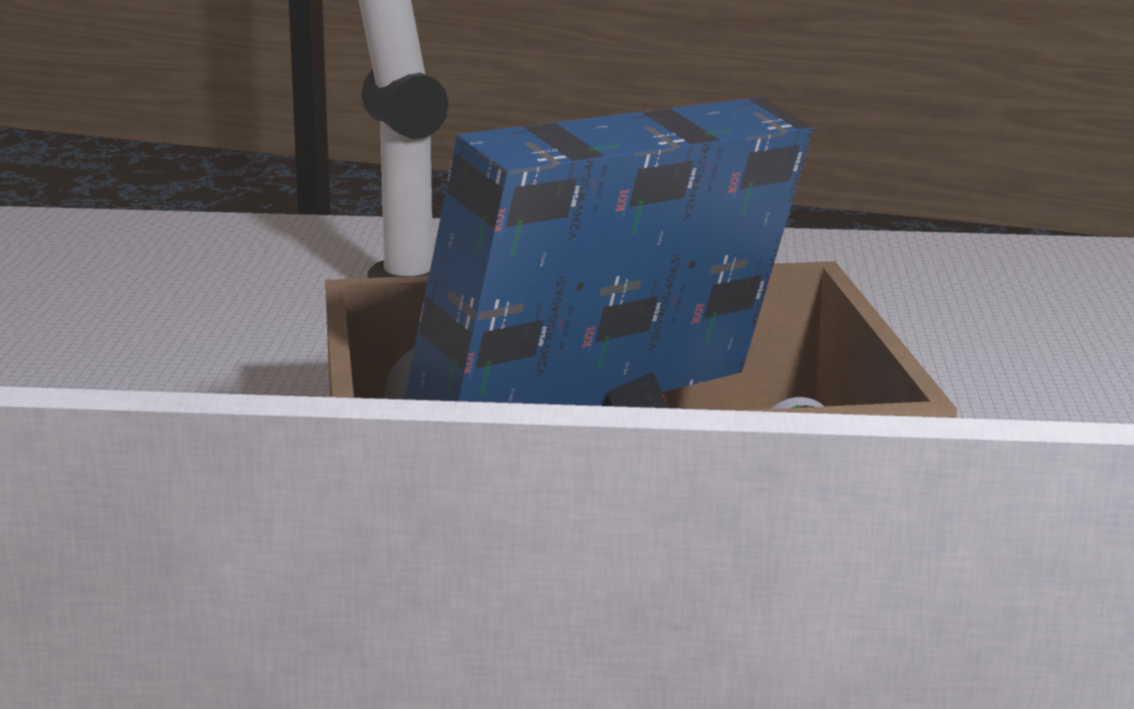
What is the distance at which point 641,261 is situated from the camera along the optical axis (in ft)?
4.269

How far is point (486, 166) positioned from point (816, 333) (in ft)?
1.453

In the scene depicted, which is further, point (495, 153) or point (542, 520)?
point (495, 153)

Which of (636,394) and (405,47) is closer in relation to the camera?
(636,394)

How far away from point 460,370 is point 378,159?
3.474 m

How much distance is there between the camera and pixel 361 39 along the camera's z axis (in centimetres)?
457.1

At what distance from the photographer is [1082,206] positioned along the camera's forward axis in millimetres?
4190

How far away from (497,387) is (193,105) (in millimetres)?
3658

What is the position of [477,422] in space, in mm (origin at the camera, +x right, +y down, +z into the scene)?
(-35, 27, 765)

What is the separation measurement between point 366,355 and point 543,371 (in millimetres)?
248

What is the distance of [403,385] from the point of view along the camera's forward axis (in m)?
1.378

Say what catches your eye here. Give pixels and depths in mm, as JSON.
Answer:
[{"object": "box", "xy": [605, 253], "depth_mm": 1273}]

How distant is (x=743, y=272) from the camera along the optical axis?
4.530 ft

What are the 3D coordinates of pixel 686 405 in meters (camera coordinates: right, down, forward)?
(0.095, 0.041, 1.552)

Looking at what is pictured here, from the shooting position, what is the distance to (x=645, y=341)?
4.424ft

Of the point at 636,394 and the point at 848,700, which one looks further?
the point at 636,394

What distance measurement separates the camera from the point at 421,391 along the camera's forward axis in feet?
4.211

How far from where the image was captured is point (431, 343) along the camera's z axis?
1.266 m
